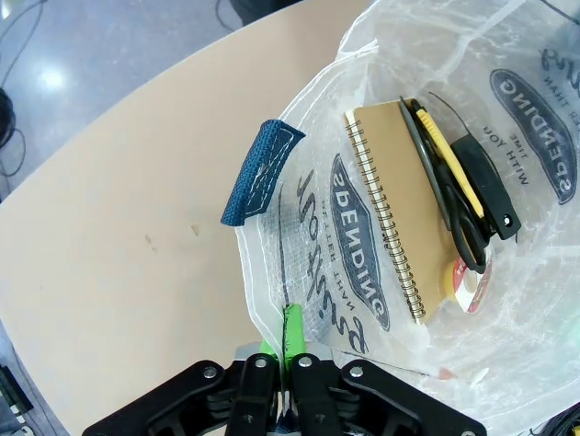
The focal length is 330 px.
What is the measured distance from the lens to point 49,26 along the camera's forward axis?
4.199 feet

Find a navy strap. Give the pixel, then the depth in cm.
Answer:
(261, 174), 13.2 cm

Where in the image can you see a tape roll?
(465, 286)

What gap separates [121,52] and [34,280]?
4.306 feet

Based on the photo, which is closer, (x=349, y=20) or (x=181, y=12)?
(x=349, y=20)

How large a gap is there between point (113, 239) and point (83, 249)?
47mm

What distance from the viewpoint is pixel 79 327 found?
1.157 feet

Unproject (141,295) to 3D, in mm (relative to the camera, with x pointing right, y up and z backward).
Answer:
(-176, -91, -361)

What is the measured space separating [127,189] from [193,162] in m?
0.088

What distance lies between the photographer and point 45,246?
1.169ft

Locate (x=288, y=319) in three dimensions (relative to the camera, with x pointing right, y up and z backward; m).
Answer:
(-0.001, -0.041, -0.130)

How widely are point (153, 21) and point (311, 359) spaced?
5.420 ft

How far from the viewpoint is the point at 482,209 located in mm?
253

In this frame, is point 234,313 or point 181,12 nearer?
point 234,313

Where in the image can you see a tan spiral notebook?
(392,201)

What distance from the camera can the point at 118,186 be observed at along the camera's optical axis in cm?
36.7

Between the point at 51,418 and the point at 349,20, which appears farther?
the point at 51,418

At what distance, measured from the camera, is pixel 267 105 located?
38.3 centimetres

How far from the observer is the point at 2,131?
121.4 cm

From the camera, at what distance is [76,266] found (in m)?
0.358
